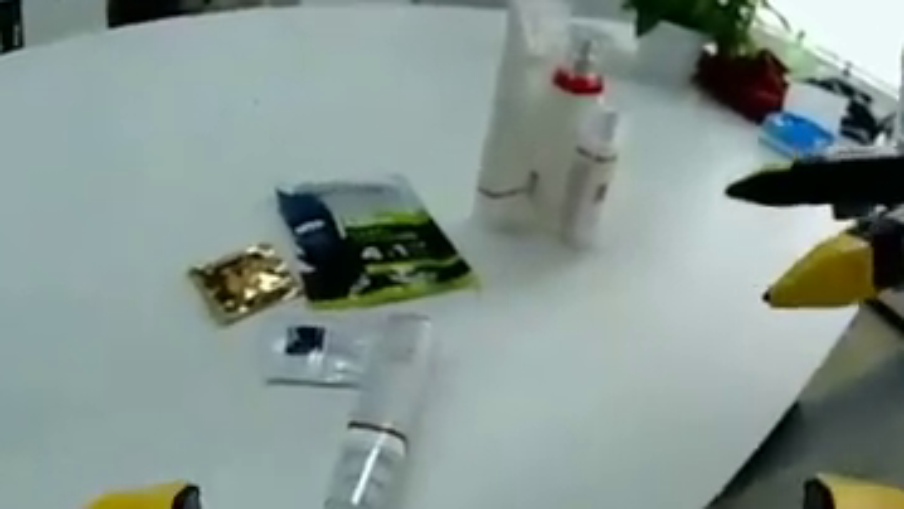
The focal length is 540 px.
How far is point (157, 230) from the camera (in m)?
0.348
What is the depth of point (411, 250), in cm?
38.4
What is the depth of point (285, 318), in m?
0.309
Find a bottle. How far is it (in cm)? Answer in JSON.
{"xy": [381, 422], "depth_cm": 23.2}
